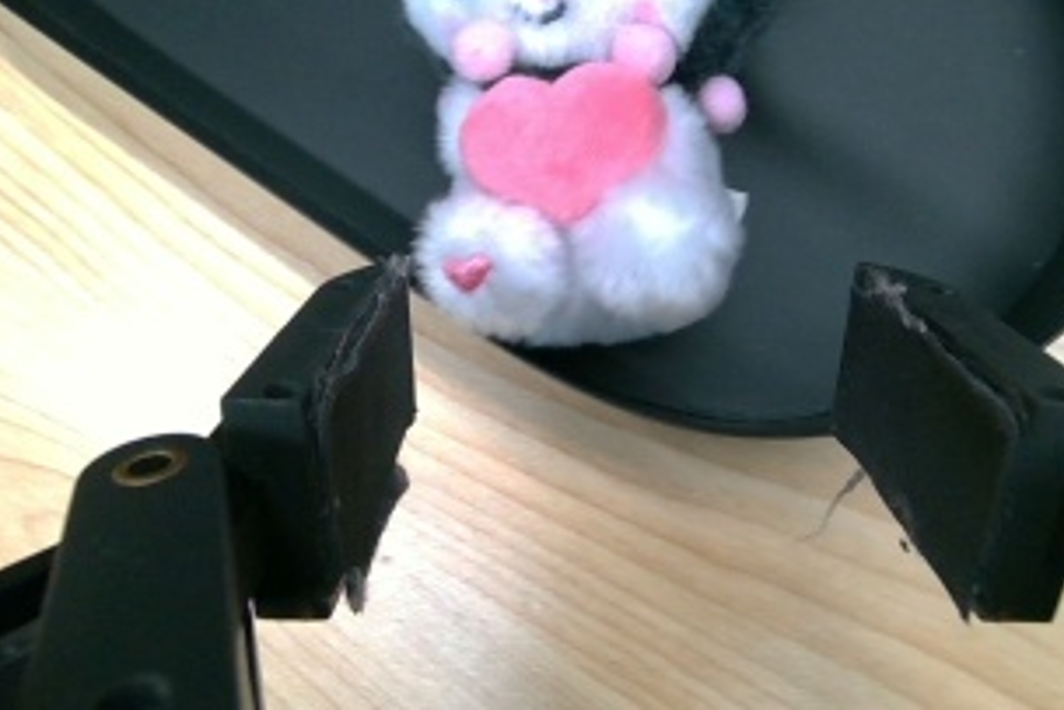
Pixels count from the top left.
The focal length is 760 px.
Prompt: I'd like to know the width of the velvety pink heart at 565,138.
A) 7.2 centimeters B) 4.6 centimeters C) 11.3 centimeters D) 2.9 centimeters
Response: D

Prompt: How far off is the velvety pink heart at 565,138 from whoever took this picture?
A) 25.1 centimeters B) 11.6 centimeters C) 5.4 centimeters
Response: B

